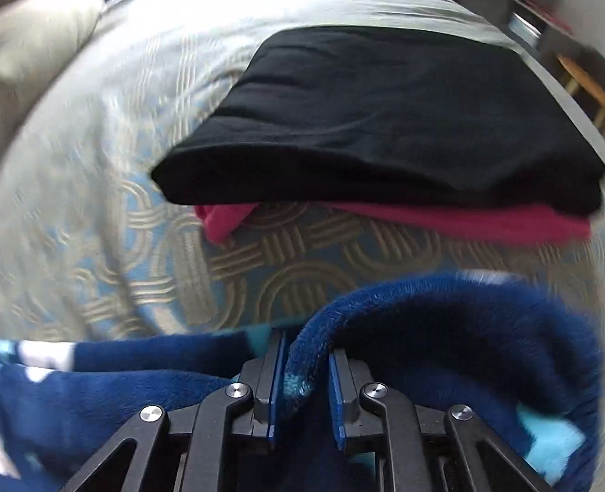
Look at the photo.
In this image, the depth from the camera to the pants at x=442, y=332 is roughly 10.0 centimeters.
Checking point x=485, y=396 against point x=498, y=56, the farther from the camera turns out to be point x=498, y=56.
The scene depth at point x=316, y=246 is 15.9 centimeters.
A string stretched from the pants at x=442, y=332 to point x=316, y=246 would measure 8.4 centimeters.
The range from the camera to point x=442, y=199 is 12.8 centimeters.
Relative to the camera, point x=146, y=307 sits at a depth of 15.3 centimeters.
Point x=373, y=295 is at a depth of 9.9 centimeters.
